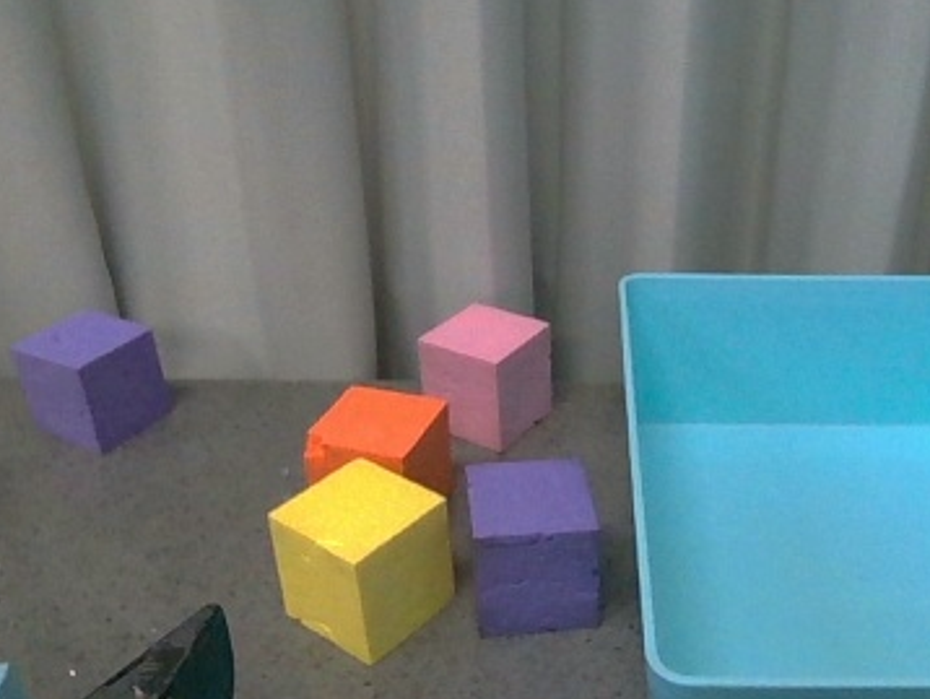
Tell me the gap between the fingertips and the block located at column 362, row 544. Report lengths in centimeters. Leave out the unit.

36.2

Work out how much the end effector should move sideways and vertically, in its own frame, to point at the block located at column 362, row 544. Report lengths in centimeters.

left 9.1; down 20.8

